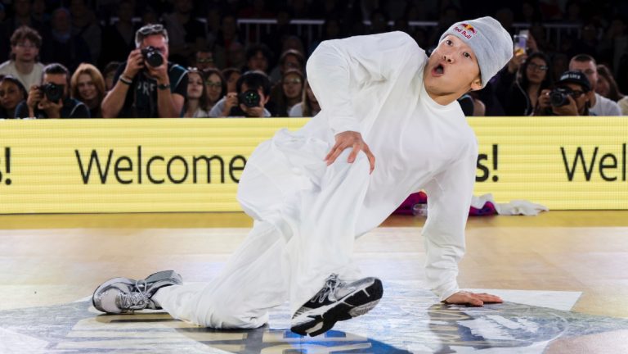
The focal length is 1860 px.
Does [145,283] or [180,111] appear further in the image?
[180,111]

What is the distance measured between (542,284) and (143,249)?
9.29 feet

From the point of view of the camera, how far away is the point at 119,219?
42.3 feet

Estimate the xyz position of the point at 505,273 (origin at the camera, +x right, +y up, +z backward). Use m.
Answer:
(0.92, -0.46, -8.92)

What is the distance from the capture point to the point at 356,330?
6.59m

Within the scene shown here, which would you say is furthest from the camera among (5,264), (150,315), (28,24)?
(28,24)

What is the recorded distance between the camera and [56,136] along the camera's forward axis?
13.6 meters

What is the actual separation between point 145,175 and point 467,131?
22.2ft

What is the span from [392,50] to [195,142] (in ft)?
23.6

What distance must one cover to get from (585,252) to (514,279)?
1.57 m

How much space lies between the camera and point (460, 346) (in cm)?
614

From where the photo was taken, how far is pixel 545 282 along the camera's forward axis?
846cm

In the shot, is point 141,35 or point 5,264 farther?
point 141,35

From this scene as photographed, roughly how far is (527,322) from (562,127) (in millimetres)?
7136

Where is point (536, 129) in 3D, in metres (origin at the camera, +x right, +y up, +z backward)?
(1.65, 0.35, -13.83)

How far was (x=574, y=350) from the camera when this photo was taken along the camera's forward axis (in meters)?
6.06

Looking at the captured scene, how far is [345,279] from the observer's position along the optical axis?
5.70 meters

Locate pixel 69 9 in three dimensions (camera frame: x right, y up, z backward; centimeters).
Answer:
(-265, 181, -2022)

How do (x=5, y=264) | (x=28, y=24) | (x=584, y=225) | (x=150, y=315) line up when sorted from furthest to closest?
(x=28, y=24), (x=584, y=225), (x=5, y=264), (x=150, y=315)

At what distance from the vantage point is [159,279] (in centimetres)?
734

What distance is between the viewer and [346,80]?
20.4 ft

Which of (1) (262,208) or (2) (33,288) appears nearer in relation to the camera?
(1) (262,208)

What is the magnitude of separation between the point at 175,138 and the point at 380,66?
23.7 feet
